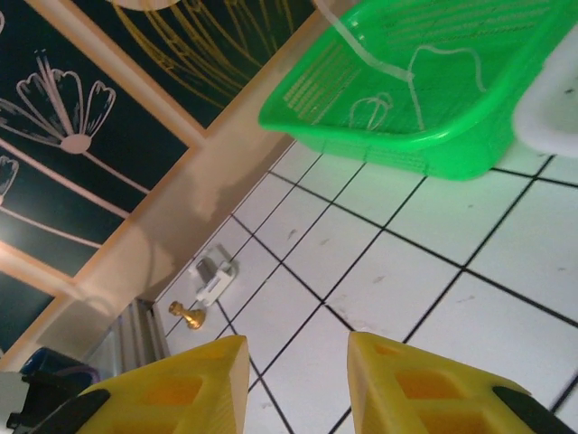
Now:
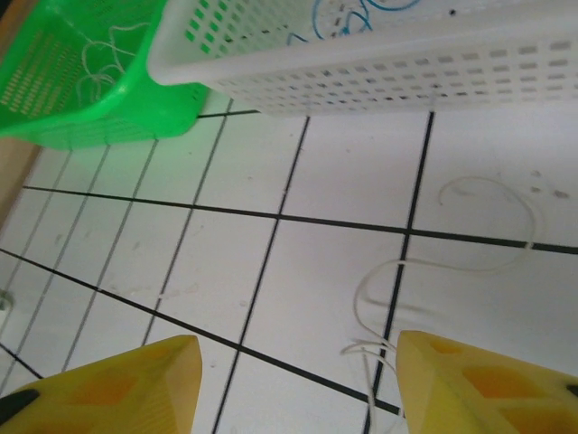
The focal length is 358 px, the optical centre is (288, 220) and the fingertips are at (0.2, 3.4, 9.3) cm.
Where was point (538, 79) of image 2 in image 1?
out of view
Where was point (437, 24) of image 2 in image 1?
out of view
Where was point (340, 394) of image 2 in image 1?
out of view
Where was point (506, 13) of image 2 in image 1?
out of view
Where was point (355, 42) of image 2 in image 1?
out of view
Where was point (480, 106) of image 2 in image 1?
out of view
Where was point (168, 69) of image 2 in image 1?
[545, 134]
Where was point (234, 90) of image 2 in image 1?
out of view
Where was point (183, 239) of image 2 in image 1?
[442, 299]
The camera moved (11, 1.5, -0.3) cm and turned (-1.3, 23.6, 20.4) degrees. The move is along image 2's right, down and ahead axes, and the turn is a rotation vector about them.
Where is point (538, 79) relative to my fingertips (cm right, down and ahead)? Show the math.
In image 1: out of view, so can't triangulate
Depth by eye ~ 16.9 cm
Right of the camera ~ 12.0 cm
Down from the camera ~ -6.8 cm
From the fingertips = (right, down, depth) - fingertips = (12.0, -6.8, 16.9) - (0.2, 3.4, 9.3) = (11.8, -10.2, 7.6) cm
Between the fingers? no
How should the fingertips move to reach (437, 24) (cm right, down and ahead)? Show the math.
In image 1: out of view, so can't triangulate
Depth by eye ~ 13.3 cm
Right of the camera = (x - centre x) * depth / focal length = (437 - 288) * 13.3 / 358 = 5.5 cm
Down from the camera = (y - centre y) * depth / focal length = (24 - 220) * 13.3 / 358 = -7.3 cm
From the fingertips = (right, down, depth) - fingertips = (5.5, -7.3, 13.3) - (0.2, 3.4, 9.3) = (5.3, -10.7, 4.0) cm
Between the fingers? no
